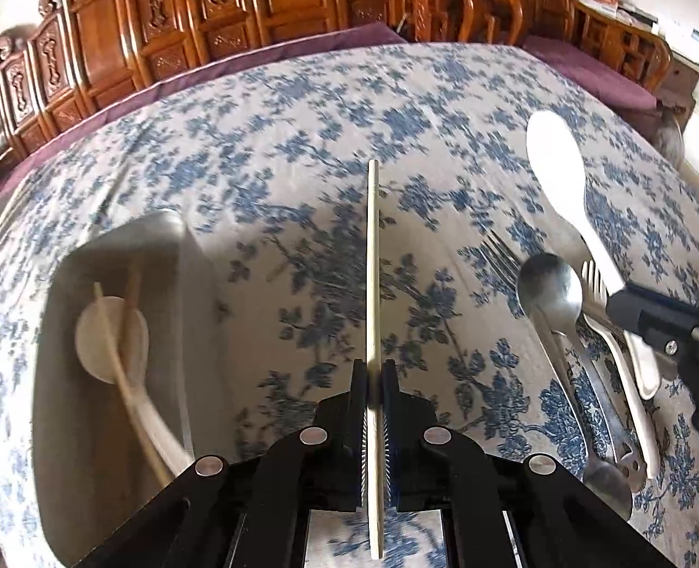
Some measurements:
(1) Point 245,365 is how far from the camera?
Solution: Its depth is about 18.5cm.
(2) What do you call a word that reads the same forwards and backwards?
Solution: A palindrome
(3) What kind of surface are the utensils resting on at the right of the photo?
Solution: They are lying on a table covered with a patterned cloth.
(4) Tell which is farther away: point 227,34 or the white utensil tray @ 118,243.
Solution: It's point 227,34.
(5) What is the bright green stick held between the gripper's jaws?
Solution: It's pale cream, not green; it looks like a chopstick.
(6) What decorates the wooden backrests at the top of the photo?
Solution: They have carved ornamental designs in their panels.
